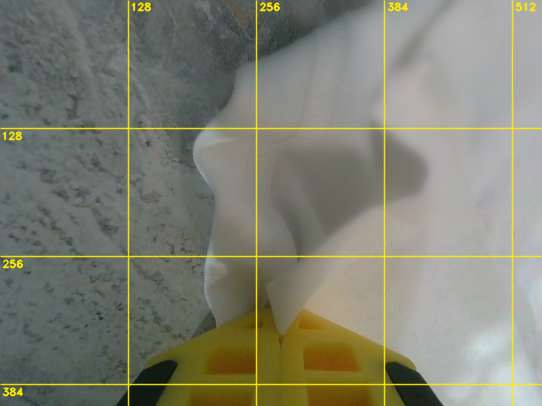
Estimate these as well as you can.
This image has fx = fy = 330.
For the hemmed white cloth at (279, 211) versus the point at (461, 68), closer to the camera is the hemmed white cloth at (279, 211).
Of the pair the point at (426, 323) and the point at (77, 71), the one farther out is the point at (426, 323).
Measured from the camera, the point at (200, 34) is 71 mm away.
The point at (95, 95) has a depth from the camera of 63 mm.
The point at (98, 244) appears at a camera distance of 68 mm.
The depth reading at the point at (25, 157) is 59 mm.
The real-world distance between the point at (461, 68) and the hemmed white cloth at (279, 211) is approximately 83 mm.
